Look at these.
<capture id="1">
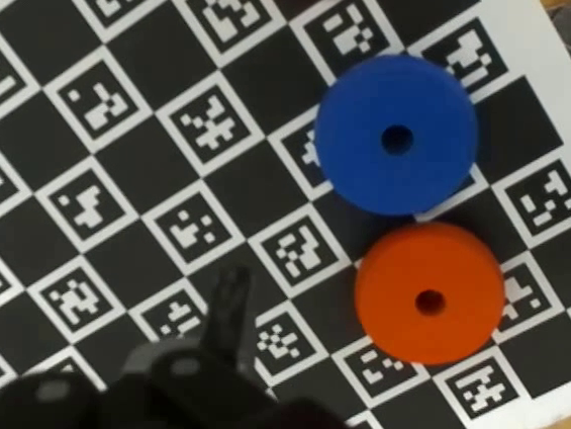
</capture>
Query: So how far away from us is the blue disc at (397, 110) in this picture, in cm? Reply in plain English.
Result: About 16.6 cm from the camera.
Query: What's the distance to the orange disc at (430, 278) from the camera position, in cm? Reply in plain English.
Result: I'd say 17.9 cm.
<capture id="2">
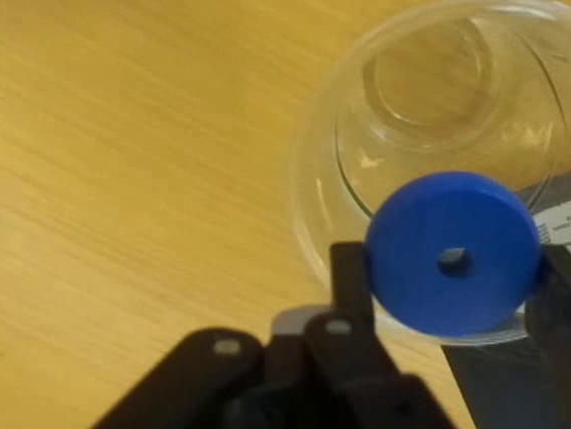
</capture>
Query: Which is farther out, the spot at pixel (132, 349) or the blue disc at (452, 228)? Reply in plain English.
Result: The spot at pixel (132, 349), I'd say.
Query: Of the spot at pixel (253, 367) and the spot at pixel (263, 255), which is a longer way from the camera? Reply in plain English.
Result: The spot at pixel (263, 255) sits farther back.
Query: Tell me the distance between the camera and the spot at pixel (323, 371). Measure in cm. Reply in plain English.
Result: 11.3 cm.
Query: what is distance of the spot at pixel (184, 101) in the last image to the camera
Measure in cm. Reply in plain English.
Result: 29.2 cm, roughly.
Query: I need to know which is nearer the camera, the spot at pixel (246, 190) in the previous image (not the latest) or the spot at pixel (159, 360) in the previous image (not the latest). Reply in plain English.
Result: The spot at pixel (159, 360) in the previous image (not the latest), it seems.
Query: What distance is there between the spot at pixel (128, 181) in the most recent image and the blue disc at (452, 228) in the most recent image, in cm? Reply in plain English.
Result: Estimated: 18.1 cm.
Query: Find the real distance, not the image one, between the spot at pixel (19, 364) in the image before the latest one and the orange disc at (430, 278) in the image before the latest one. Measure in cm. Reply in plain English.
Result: Just about 11.8 cm.
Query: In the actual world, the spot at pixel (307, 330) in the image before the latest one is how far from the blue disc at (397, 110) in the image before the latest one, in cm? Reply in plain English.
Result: I get 6.7 cm.
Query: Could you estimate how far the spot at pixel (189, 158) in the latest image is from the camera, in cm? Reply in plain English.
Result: Roughly 30.2 cm.
